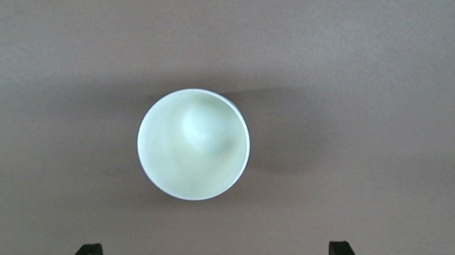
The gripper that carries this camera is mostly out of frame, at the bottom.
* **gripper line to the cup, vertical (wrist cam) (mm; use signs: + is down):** -16
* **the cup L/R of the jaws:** left
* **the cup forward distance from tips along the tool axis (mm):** 174
